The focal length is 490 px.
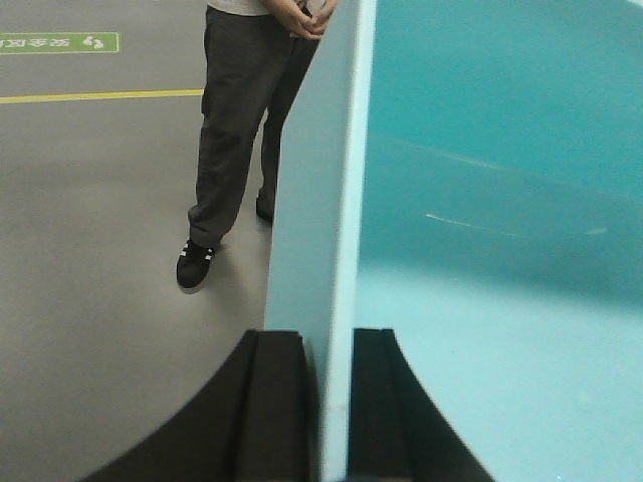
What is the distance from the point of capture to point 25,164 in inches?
73.14

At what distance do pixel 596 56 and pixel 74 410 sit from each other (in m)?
1.323

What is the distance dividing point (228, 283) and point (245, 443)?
152.1cm

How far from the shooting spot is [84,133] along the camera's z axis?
6.744 ft

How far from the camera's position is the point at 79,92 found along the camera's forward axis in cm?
227.7

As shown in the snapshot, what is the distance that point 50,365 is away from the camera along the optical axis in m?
1.283

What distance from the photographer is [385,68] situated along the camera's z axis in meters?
0.217

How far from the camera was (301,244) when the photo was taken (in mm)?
163

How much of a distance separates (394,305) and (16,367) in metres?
1.329

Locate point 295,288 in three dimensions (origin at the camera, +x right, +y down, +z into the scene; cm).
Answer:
(-0.5, 2.3, 16.4)

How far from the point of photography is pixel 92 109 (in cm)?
220.1

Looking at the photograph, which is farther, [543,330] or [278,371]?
[543,330]

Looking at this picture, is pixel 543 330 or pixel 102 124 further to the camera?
pixel 102 124

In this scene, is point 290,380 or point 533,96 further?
point 533,96

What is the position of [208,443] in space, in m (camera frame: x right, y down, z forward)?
(-0.016, 0.035, 0.079)

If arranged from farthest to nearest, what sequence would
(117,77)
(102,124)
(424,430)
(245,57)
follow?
(117,77) → (102,124) → (245,57) → (424,430)

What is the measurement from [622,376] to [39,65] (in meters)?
2.778

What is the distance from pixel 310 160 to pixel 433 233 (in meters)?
0.101

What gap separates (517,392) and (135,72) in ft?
8.636

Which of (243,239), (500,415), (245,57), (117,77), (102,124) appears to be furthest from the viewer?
(117,77)

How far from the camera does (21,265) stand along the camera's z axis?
150.2 centimetres

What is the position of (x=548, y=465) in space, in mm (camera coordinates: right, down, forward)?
(104, 108, 219)

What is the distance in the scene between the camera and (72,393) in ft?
4.061
